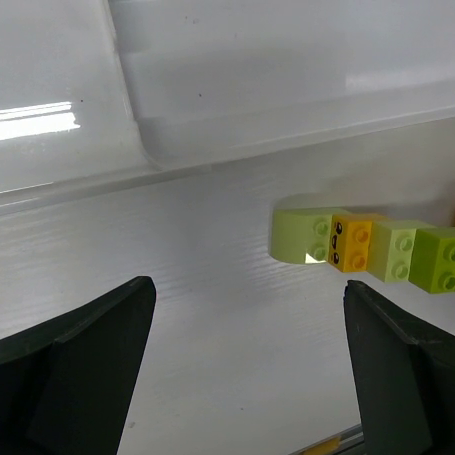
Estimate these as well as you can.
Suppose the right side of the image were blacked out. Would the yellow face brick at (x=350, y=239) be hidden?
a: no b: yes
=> b: yes
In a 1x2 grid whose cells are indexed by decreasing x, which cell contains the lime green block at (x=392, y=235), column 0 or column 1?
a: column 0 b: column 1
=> a: column 0
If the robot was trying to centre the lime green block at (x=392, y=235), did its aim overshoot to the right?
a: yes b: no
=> b: no
